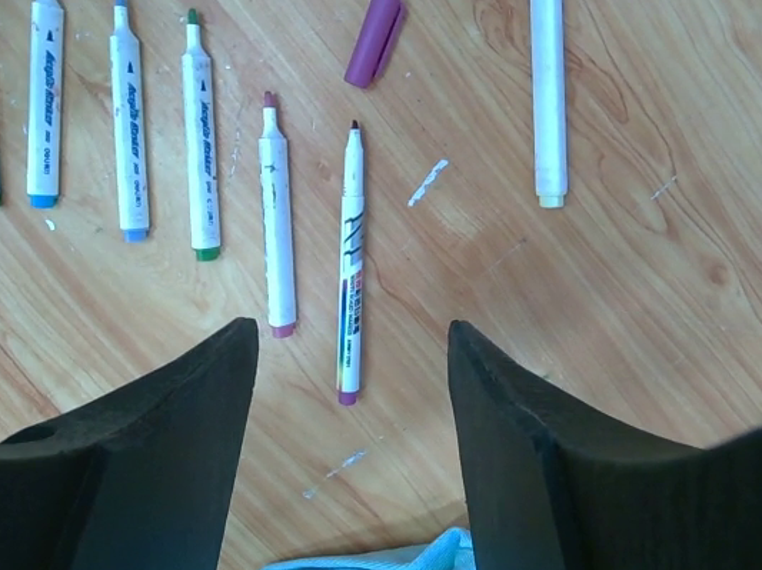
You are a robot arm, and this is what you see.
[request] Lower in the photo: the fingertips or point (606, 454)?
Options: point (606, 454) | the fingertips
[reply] point (606, 454)
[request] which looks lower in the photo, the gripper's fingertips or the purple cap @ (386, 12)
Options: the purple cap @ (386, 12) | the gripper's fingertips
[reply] the gripper's fingertips
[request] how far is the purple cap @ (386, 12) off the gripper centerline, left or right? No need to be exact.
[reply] right by 11 mm
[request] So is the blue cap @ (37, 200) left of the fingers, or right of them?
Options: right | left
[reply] left
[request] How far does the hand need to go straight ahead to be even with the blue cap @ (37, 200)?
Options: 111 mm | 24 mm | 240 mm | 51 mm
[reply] 111 mm
